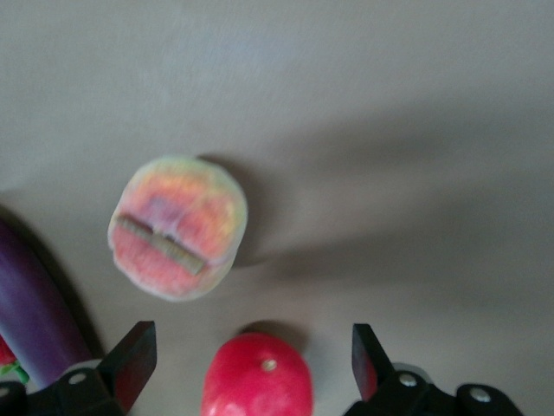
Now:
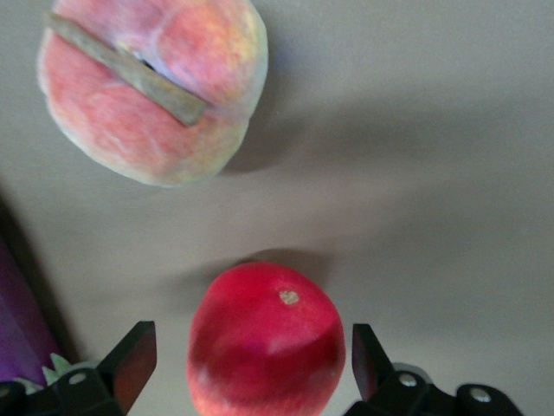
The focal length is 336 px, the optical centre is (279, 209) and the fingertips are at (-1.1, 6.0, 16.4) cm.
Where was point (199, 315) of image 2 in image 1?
[208, 376]
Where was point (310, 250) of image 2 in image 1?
[292, 320]
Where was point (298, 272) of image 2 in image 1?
[281, 340]
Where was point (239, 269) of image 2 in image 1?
[235, 342]
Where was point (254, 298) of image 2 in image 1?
[244, 366]
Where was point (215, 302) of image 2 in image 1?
[218, 368]
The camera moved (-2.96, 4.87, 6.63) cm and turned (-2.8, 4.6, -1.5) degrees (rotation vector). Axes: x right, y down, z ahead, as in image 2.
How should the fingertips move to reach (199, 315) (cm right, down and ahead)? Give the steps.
Same point in image 1: (208, 376)
Lens distortion: small
With the camera's turn undone = (208, 376) rotated by (2.8, -4.6, 1.5) degrees = (177, 357)
Disparity in y = 357 - 315 = 42 px
Pixels from centre = 357 - 209 = 148 px
Depth = (focal length * move down - pixels from centre * move ahead) / disparity = (336 * 4.87 - 148 * 6.63) / 42 = (1636.32 - 981.24) / 42 = 655.08 / 42 = 15.6 cm
Right of the camera = (x - centre x) * depth / focal length = (199 - 279) * 15.6 / 336 = -3.7 cm
Down from the camera = (y - centre y) * depth / focal length = (315 - 209) * 15.6 / 336 = 4.9 cm
Offset = (right, down, depth) - fingertips = (-3.7, 4.9, 15.6) - (-1.1, 6.0, 16.4) = (-2.6, -1.1, -0.8) cm
Between the fingers? maybe
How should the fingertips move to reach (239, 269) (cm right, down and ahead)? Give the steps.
Same point in image 1: (235, 342)
Lens distortion: small
With the camera's turn undone = (235, 342) rotated by (2.8, -4.6, 1.5) degrees = (205, 324)
Disparity in y = 324 - 269 = 55 px
Pixels from centre = 324 - 209 = 115 px
Depth = (focal length * move down - pixels from centre * move ahead) / disparity = (336 * 4.87 - 115 * 6.63) / 55 = (1636.32 - 762.45) / 55 = 873.87 / 55 = 15.9 cm
Right of the camera = (x - centre x) * depth / focal length = (239 - 279) * 15.9 / 336 = -1.9 cm
Down from the camera = (y - centre y) * depth / focal length = (269 - 209) * 15.9 / 336 = 2.8 cm
Offset = (right, down, depth) - fingertips = (-1.9, 2.8, 15.9) - (-1.1, 6.0, 16.4) = (-0.8, -3.2, -0.5) cm
Between the fingers? no
